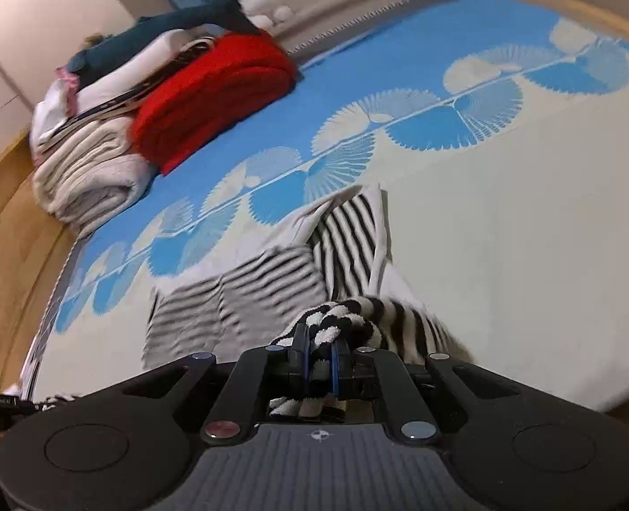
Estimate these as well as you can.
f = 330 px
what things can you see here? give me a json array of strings ["robot gripper", "bed", "blue and cream sheet", "striped garment", "stack of folded fabrics"]
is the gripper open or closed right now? the gripper looks mostly closed, with its fingers close together around some fabric.
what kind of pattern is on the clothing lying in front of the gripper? it has dark and white stripes.
Find the difference in distance from the camera, the red blanket at pixel x=213, y=94 versus the surface at x=325, y=208. Measure in cm. 41.8 centimetres
distance camera the surface at x=511, y=96
Measure in cm. 44.3 centimetres
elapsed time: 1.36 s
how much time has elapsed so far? 1.36 s
